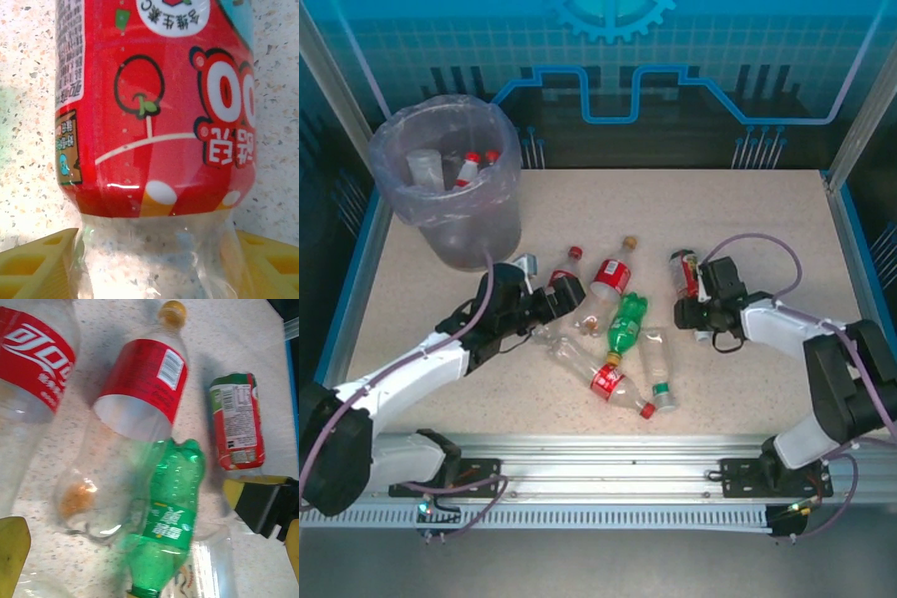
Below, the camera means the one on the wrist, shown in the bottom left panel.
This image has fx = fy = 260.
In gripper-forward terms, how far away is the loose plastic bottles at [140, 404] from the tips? 12.1 cm more.
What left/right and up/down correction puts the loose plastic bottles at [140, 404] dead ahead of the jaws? I'd say 1.3 cm to the left and 0.5 cm up.
